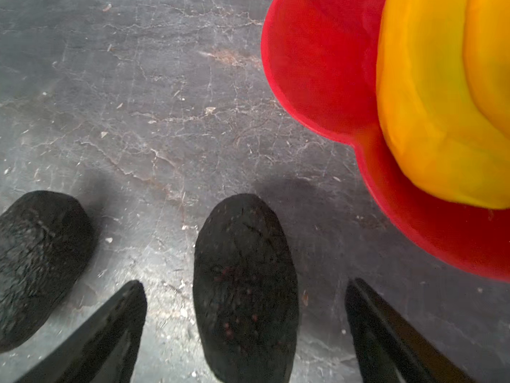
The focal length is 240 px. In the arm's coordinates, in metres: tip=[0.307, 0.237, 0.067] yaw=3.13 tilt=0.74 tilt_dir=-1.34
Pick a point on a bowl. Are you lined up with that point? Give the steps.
Bowl: pixel (309, 65)
Going straight down, the gripper lands at: (248, 290)
Error right in the image ≈ 0.033 m
Error up in the image ≈ 0.105 m
Image right, in the arm's axes = (cos(yaw), sin(yaw)) = (cos(3.13), sin(3.13)) = (-1.000, 0.012)
Image up, in the arm's axes = (-sin(yaw), cos(yaw)) = (-0.012, -1.000)
Move = error right × image right + error up × image up = 0.033 × (-1.000, 0.012) + 0.105 × (-0.012, -1.000) = (-0.034, -0.105) m
Goal = tip + move = (0.307, 0.237) + (-0.034, -0.105) = (0.273, 0.132) m
Distance to move = √((-0.034)² + (-0.105)²) = 0.110 m
Lined up (within 0.02 m)? 0.110 ≥ 0.02, so no
